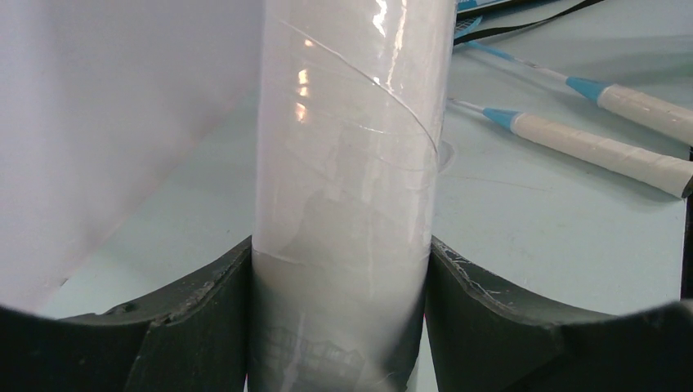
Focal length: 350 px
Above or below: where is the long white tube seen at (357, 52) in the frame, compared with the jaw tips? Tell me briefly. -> The long white tube seen at (357, 52) appears above the jaw tips in the frame.
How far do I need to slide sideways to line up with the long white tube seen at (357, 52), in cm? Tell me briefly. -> Something like 0.5 centimetres to the right.
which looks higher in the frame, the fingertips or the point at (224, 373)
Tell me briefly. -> In the frame, the fingertips appear higher than the point at (224, 373).
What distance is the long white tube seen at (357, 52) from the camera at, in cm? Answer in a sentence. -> It's about 8.6 centimetres away.
